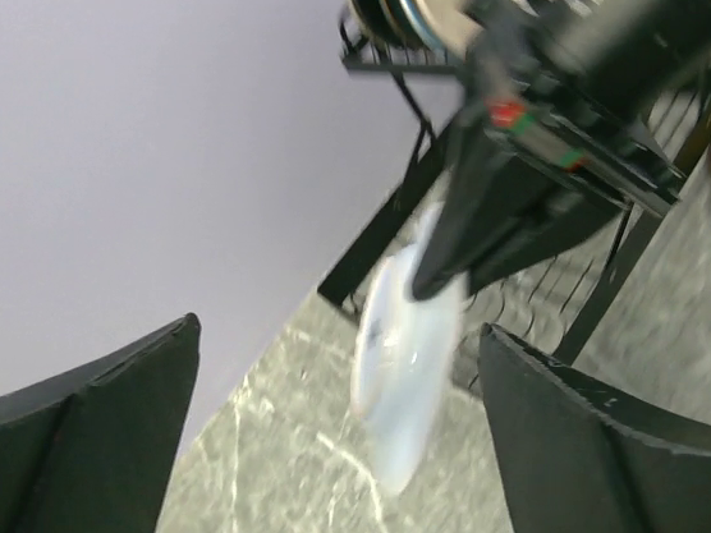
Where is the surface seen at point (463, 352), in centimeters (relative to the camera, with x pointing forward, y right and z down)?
(52.4, 11.3, 9.0)

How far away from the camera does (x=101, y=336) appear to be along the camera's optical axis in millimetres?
568

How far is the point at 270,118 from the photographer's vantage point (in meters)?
0.60

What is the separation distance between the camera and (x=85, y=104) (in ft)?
1.60

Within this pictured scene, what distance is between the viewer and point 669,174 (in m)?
0.17

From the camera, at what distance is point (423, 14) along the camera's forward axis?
0.37m

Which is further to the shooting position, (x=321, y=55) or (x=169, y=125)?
(x=321, y=55)

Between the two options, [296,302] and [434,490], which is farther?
[296,302]

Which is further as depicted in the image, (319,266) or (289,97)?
(319,266)

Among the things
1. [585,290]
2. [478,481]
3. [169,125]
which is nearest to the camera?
[478,481]

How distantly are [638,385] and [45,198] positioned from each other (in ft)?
1.91

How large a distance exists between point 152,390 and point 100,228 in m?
0.48

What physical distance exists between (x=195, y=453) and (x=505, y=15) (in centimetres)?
64.8

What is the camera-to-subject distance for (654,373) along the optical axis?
1.404ft

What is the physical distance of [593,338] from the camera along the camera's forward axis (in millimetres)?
472

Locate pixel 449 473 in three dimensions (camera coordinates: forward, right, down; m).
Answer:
(0.474, 0.090, 0.198)

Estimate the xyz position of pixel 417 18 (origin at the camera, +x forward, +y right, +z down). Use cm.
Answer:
(38.2, 4.7, -18.9)

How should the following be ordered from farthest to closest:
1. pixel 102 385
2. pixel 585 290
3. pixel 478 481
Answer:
pixel 585 290
pixel 478 481
pixel 102 385

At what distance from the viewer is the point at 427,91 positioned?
0.73m

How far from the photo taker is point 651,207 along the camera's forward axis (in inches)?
7.03

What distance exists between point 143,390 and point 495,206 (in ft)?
0.42

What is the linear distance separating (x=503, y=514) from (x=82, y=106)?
54.4 centimetres

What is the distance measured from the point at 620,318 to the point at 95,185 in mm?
538
